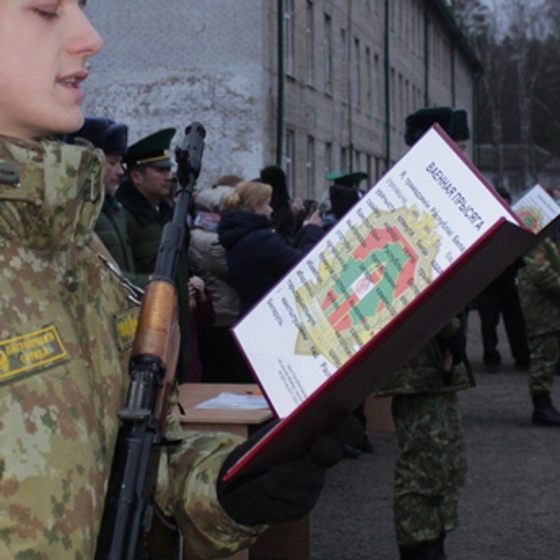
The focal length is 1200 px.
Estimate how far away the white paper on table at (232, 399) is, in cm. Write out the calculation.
Opposite edges: (197, 404), (268, 406)
Real size ~ 36.0 cm
Size in pixels = sqrt((268 - 197)**2 + (406 - 404)**2) = 71 px
Depth = focal length * real size / size in pixels = 1200 * 36.0 / 71 = 608.5 cm
